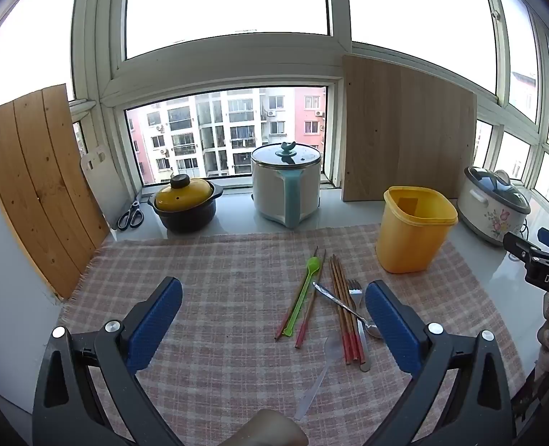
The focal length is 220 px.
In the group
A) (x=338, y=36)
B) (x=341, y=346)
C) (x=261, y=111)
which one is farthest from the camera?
(x=261, y=111)

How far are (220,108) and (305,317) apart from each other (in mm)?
577

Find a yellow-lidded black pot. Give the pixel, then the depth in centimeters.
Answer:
[185,202], 46.2 centimeters

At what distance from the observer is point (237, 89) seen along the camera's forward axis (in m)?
0.531

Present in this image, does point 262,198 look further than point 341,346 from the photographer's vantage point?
Yes

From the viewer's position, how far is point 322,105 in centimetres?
58.1

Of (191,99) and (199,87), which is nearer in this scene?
(199,87)

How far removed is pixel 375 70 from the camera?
43.5 cm

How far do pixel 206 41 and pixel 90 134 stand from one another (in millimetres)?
425

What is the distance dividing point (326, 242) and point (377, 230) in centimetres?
13.9

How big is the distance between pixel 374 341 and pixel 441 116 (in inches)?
26.04

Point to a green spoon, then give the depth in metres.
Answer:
(301, 296), 0.359 metres

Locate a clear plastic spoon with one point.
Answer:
(319,375)

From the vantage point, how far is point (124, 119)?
1.696ft

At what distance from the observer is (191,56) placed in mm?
419

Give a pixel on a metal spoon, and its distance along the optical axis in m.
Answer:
(346, 310), 0.324 m

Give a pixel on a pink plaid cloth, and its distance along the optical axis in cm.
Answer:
[217, 278], 39.7 cm

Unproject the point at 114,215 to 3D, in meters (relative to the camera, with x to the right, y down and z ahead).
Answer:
(-0.474, -0.019, 0.533)

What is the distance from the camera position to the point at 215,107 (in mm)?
563

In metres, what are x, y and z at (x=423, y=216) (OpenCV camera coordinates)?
(0.321, -0.013, 0.400)

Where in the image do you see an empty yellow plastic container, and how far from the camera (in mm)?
(413, 229), 307 mm

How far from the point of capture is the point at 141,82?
0.431m

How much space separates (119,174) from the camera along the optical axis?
57.1 centimetres
